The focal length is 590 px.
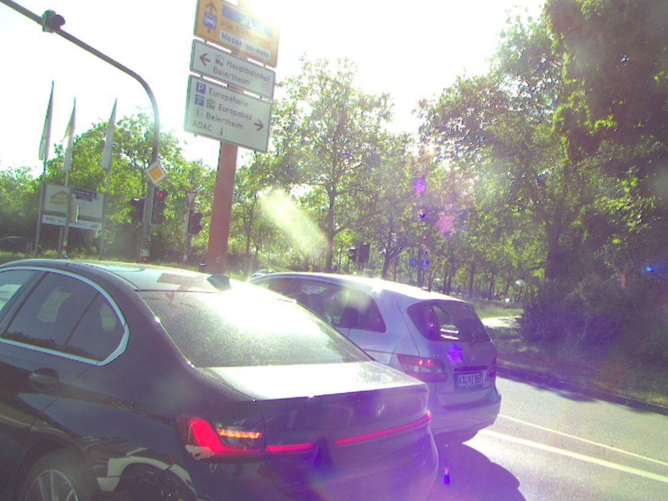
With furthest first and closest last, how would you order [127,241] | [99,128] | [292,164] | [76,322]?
[127,241]
[99,128]
[292,164]
[76,322]

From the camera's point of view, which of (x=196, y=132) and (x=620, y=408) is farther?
(x=196, y=132)

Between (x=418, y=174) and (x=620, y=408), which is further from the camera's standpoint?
(x=418, y=174)

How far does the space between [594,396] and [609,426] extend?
127 inches

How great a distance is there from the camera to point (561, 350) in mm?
15179

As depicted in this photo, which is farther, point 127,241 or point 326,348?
point 127,241

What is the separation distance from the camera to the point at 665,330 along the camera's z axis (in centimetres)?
1316

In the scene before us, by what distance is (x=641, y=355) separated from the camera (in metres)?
13.5

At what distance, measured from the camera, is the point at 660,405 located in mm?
10012

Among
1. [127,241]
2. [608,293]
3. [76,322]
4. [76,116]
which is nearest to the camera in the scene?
[76,322]

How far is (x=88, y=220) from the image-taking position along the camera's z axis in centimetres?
3861

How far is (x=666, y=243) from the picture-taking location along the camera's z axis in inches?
475

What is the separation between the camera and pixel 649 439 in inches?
295

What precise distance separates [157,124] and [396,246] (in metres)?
18.5

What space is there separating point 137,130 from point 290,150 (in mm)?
13109

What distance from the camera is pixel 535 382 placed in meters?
12.3

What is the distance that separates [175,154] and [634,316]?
3406 centimetres

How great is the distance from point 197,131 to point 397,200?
22.2 meters

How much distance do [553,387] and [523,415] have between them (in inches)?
158

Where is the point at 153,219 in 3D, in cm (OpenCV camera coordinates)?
(-404, -65, 1448)

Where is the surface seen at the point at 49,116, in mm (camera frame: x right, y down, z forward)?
(-15537, -7075, 36701)

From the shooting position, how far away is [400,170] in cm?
3397

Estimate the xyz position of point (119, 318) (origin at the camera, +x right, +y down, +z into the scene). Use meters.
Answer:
(-0.94, 0.30, 2.84)
